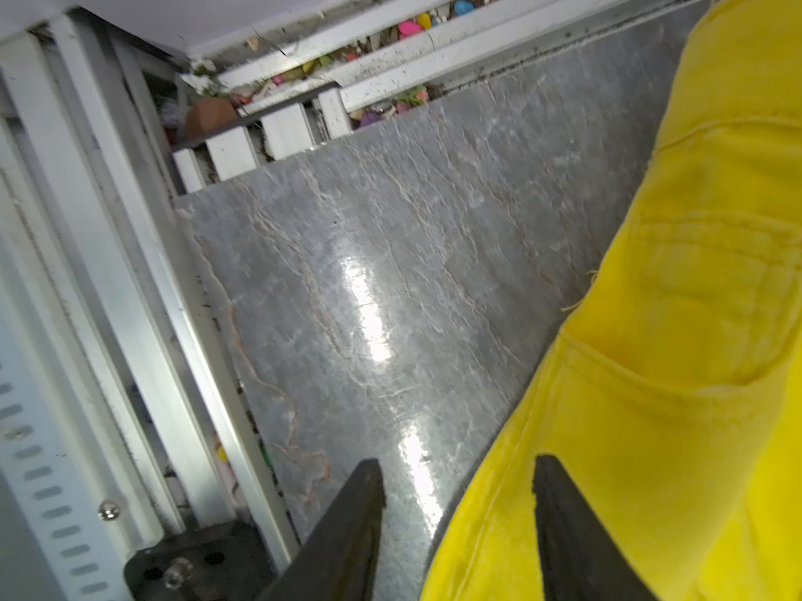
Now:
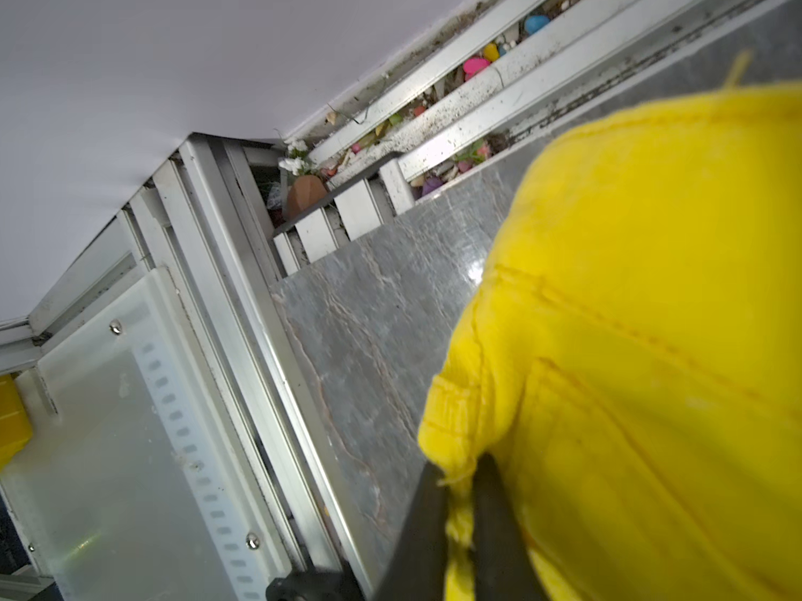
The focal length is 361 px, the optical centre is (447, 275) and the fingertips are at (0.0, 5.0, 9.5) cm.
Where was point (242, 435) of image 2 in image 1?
[105, 382]
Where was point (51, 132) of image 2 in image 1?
out of view
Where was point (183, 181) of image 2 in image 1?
[49, 64]
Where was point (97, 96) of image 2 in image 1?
out of view
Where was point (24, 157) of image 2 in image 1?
out of view
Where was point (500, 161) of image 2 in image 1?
[443, 100]
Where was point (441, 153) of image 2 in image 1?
[384, 89]
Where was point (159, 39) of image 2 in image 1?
out of view
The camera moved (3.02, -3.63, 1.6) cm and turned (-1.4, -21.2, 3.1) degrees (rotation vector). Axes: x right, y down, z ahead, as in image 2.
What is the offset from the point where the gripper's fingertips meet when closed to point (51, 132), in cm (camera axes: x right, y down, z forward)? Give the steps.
In image 1: out of view, so can't triangulate
Estimated depth ≈ 14.1 cm
Right of the camera ≈ -15.5 cm
Down from the camera ≈ -5.3 cm
From the fingertips = (right, down, depth) - fingertips = (-15.5, -5.3, 14.1) - (0.0, 5.0, 9.5) = (-15.5, -10.3, 4.6) cm
Between the fingers? no
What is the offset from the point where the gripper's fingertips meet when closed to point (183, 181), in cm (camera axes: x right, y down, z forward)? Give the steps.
In image 1: (49, 64)
Lens distortion: small
Corrected for the turn = (49, 64) rotated by (1.4, 21.2, -3.1) degrees = (256, 121)
Shift in x = 256 - 183 = 73 px
Pixels from centre = 256 - 447 = -191 px
Depth = (focal length * move right - pixels from centre * move ahead) / shift = (361 * 3.02 - (-191) * 1.6) / 73 = (1090.22 - (-305.6)) / 73 = 1395.82 / 73 = 19.1 cm
Right of the camera ≈ -14.0 cm
Down from the camera ≈ -4.7 cm
From the fingertips = (right, down, depth) - fingertips = (-14.0, -4.7, 19.1) - (0.0, 5.0, 9.5) = (-14.0, -9.7, 9.6) cm
Between the fingers? no
